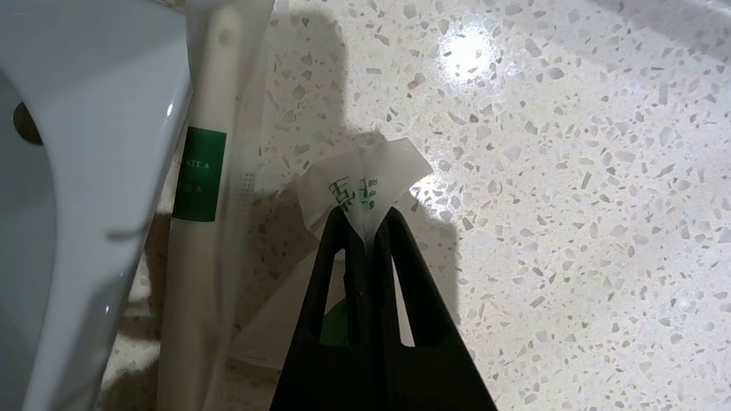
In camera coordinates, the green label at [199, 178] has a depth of 12.7 cm.
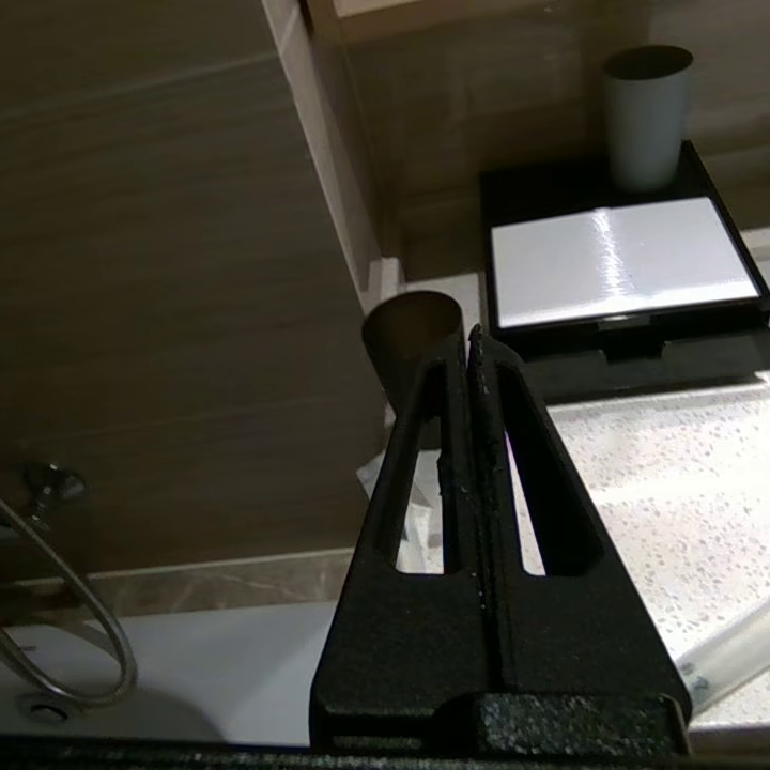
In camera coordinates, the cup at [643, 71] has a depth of 61.8 cm.
